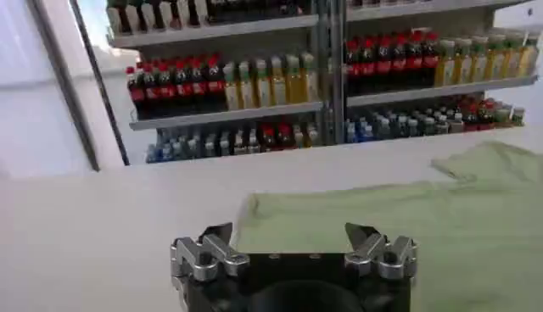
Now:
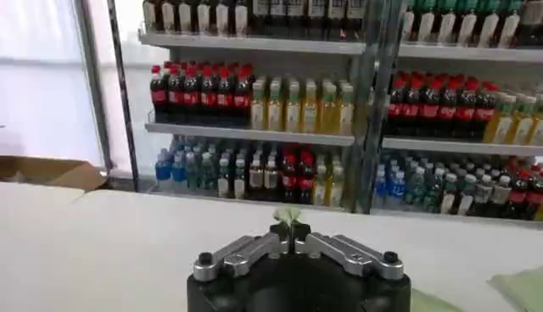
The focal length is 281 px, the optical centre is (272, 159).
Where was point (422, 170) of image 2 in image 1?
[387, 121]
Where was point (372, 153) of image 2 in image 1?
[339, 113]
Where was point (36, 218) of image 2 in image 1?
[67, 193]
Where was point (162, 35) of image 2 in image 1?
[130, 36]
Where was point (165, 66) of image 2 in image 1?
[139, 67]
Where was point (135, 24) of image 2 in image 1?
[103, 31]
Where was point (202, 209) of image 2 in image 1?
[199, 165]
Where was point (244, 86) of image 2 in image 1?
[215, 71]
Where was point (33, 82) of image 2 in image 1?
[7, 106]
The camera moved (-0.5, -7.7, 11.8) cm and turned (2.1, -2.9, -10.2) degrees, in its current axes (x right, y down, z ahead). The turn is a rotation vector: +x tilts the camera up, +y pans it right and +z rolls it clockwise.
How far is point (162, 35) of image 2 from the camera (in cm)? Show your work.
In image 1: (130, 36)
Lens distortion: small
With the camera's turn undone = (130, 36) rotated by (-2.1, 2.9, 10.2) degrees = (171, 30)
Shift in x = 171 - 162 = 9 px, too small to triangulate
Depth by eye: about 109.2 cm
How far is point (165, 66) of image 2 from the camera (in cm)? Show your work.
In image 1: (139, 67)
Lens distortion: small
With the camera's turn undone = (139, 67) rotated by (-2.1, 2.9, 10.2) degrees = (174, 60)
Shift in x = 174 - 165 = 9 px, too small to triangulate
Depth by eye: about 122.9 cm
